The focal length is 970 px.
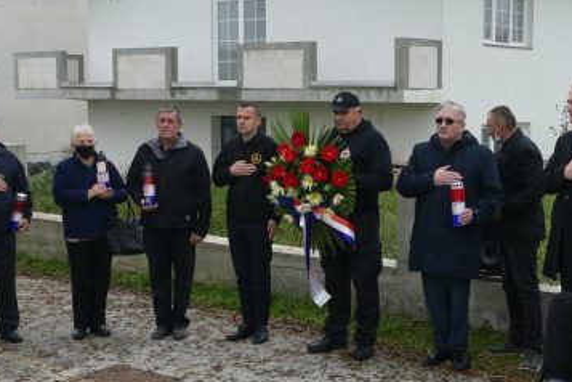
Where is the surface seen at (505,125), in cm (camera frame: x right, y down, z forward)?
(162, -48, 710)

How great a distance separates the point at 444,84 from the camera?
55.3 ft

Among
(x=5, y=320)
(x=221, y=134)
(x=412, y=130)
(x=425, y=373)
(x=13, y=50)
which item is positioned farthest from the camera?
(x=13, y=50)

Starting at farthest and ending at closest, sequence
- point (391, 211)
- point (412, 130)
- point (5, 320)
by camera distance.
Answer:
1. point (412, 130)
2. point (391, 211)
3. point (5, 320)

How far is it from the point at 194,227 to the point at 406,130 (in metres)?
9.73

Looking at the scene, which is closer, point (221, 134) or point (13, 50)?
point (221, 134)

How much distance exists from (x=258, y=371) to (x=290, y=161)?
5.32ft

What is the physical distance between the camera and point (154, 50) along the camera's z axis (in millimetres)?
19975

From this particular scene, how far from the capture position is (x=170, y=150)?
827 cm

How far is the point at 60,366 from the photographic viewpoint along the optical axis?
7720 mm

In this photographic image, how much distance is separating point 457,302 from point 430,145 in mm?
1187

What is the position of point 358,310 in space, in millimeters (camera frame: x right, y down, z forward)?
(575, 950, 7708)

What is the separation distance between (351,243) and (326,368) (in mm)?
973

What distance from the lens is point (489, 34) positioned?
1809 cm

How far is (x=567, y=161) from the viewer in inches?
260

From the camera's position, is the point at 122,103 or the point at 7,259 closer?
the point at 7,259

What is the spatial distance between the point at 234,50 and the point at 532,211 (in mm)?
13545

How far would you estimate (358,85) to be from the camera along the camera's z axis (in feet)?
55.1

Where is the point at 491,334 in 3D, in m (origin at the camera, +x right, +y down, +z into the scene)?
(1.68, 1.18, 7.85)

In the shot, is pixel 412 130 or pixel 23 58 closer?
pixel 412 130

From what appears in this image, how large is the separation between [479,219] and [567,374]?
1.56 metres

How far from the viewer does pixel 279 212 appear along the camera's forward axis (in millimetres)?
7775

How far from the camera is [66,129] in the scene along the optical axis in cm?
3109
